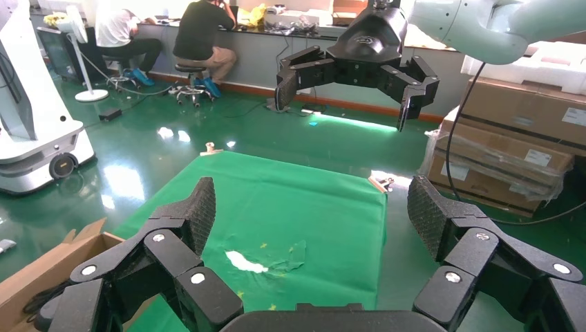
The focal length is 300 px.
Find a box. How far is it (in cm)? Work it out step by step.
Position in the image: (530, 112)
Endpoints: (521, 140), (537, 84)
Apparent size = √((537 − 521)² + (140 − 84)²) = 58 px
True size ≈ 31.0 cm
Distance = focal length × true size ÷ apparent size = 300 × 31.0 ÷ 58 = 160.3 cm
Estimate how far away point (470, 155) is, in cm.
182.0
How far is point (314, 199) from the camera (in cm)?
79.6
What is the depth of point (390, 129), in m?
2.87
